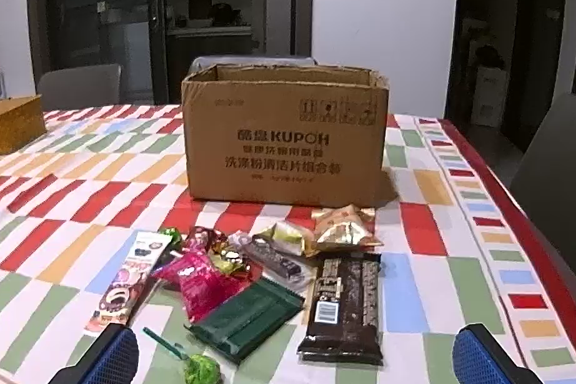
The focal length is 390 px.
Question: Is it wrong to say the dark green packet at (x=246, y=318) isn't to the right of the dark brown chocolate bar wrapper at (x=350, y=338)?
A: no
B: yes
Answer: A

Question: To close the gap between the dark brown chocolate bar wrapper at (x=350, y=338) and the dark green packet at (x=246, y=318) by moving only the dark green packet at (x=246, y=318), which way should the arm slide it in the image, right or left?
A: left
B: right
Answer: B

